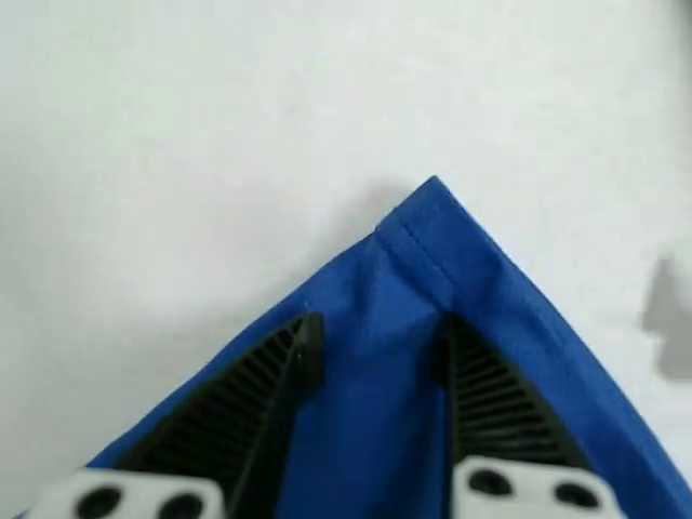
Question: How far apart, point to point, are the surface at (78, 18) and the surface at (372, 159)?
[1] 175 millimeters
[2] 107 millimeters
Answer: 2

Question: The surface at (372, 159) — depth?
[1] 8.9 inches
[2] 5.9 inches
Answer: 2

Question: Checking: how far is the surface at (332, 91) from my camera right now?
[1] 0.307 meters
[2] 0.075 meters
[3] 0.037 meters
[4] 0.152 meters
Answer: 4

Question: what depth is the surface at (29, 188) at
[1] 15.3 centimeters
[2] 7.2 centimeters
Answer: 1

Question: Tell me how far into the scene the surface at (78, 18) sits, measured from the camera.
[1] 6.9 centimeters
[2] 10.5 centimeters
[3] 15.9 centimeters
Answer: 3

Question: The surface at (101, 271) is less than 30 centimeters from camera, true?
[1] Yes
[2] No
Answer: 1

